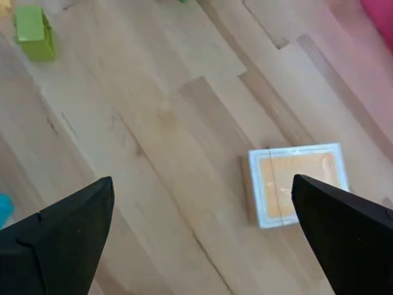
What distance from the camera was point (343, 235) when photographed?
81 millimetres

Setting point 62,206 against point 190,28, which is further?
point 190,28

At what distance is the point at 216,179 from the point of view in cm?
24.4

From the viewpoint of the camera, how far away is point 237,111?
0.854 feet

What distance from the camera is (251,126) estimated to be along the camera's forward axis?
0.260 m

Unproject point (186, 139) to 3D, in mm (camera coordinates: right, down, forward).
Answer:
(-10, -8, 245)

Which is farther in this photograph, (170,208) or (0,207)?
(170,208)

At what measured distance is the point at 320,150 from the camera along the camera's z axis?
0.249 m

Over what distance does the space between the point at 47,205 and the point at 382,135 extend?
33.1cm

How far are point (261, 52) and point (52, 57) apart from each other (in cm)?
20.2

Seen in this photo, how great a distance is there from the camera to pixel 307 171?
242 millimetres

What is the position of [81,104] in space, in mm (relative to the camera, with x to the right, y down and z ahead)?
(-102, -38, 232)

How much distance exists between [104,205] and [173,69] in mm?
189

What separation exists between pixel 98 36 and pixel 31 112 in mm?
93

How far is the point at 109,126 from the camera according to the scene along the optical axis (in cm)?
23.3

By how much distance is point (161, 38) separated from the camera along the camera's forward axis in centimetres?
25.9

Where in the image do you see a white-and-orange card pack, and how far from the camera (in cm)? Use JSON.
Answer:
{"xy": [277, 185], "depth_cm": 23.4}

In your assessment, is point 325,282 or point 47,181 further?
point 325,282
